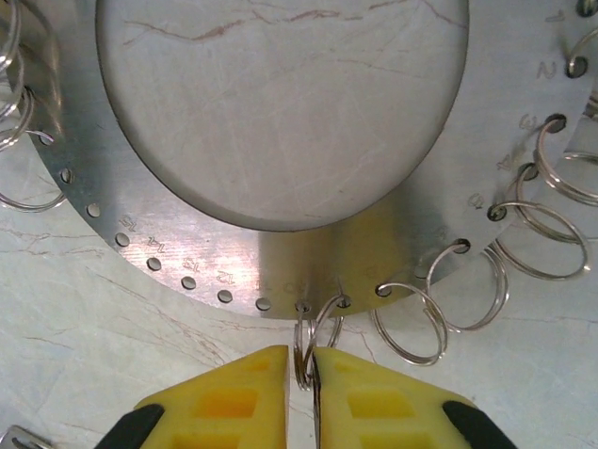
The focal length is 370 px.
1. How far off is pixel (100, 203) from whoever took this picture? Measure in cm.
10.6 centimetres.
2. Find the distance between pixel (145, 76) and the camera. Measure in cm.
The depth is 9.3 centimetres.
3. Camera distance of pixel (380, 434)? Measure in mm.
About 58 millimetres from the camera.
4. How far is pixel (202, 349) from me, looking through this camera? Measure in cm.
About 11.9 centimetres.
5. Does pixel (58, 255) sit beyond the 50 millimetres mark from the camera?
Yes
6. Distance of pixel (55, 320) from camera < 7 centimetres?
No
